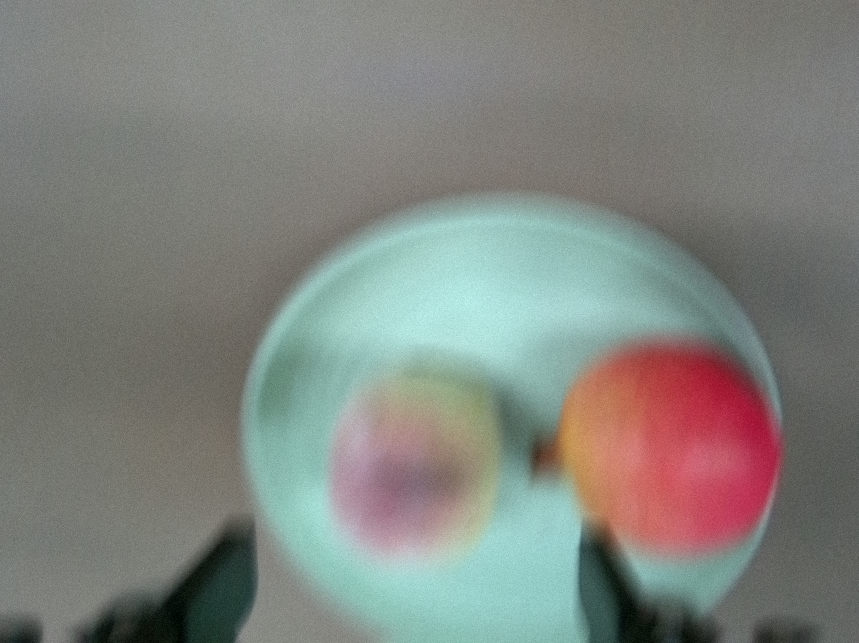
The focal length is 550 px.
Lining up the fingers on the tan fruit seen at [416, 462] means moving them 0.004 m to the left and 0.010 m up.
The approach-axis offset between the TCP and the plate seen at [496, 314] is 0.079 m.
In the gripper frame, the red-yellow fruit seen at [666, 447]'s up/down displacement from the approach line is 0.021 m up.
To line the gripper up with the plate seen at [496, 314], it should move 0.028 m to the right and 0.063 m up.
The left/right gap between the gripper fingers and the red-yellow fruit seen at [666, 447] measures 0.082 m to the right.
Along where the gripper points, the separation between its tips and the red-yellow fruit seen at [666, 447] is 0.024 m.
